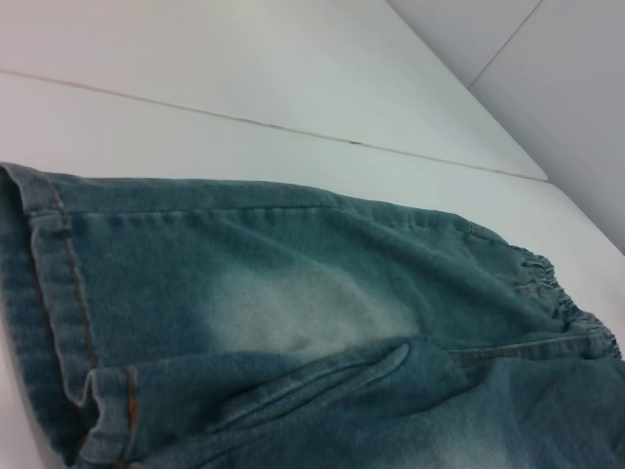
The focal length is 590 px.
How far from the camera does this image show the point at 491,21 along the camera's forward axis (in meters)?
1.037

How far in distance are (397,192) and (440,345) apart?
209 mm

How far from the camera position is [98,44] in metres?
0.458

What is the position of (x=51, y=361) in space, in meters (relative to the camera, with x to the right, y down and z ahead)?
(-0.107, 0.052, 0.252)

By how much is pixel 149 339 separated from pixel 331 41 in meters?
0.617

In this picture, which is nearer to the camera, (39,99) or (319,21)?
(39,99)

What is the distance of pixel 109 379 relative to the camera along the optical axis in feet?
0.724

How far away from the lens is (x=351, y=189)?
52.6 cm

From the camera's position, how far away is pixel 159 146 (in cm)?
40.8

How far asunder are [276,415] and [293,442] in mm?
15

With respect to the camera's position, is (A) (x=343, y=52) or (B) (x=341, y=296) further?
(A) (x=343, y=52)

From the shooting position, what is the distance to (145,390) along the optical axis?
0.754 feet

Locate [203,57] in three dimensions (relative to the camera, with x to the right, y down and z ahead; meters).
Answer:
(-0.094, -0.165, 0.547)

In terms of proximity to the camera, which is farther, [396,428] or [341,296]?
[341,296]

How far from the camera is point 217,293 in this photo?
334mm

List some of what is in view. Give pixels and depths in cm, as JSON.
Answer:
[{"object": "stitched hem", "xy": [59, 294], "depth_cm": 27.5}]

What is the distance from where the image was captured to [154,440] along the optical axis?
9.42 inches

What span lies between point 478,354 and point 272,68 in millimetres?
362
